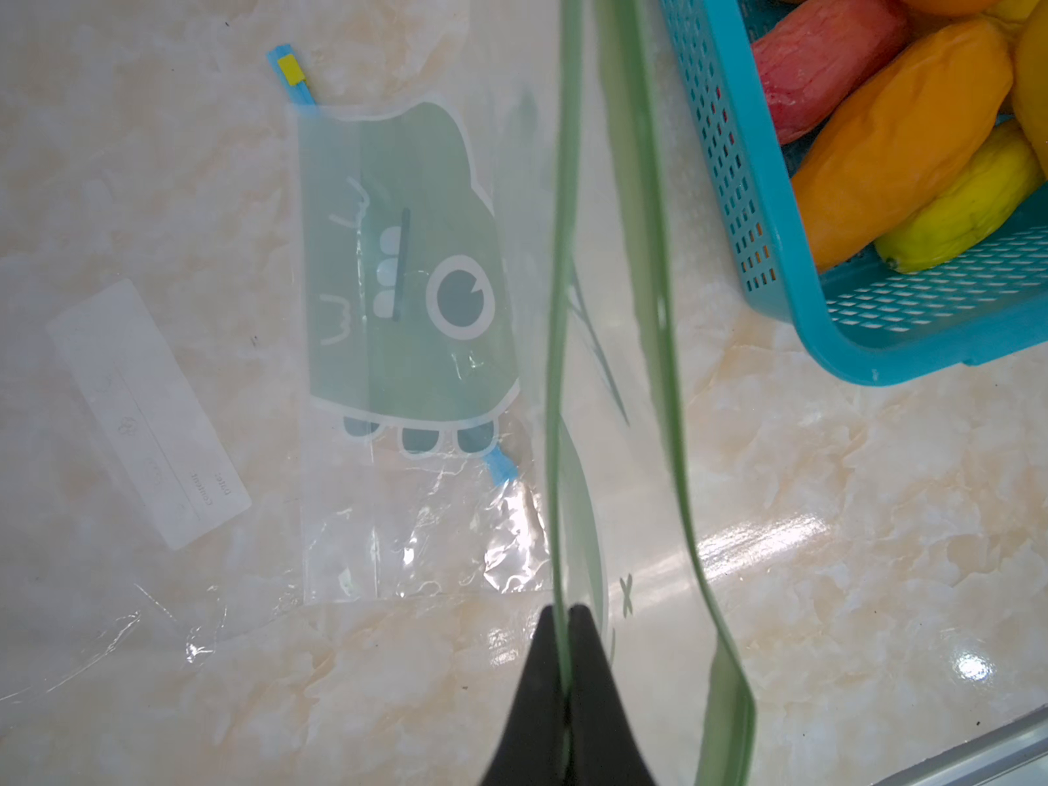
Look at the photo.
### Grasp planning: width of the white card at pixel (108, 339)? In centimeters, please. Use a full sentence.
The white card at pixel (108, 339) measures 5.2cm across.

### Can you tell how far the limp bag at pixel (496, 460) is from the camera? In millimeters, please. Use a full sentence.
Relative to the camera, the limp bag at pixel (496, 460) sits at a depth of 258mm.

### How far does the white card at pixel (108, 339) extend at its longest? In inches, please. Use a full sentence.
Lengthwise, the white card at pixel (108, 339) comes in at around 5.4in.

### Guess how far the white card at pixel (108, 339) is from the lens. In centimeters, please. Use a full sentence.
The camera sees the white card at pixel (108, 339) at a depth of 24.4cm.

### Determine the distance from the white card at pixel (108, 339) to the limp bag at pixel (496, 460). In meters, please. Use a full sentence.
The vector from the white card at pixel (108, 339) to the limp bag at pixel (496, 460) has a length of 0.223m.

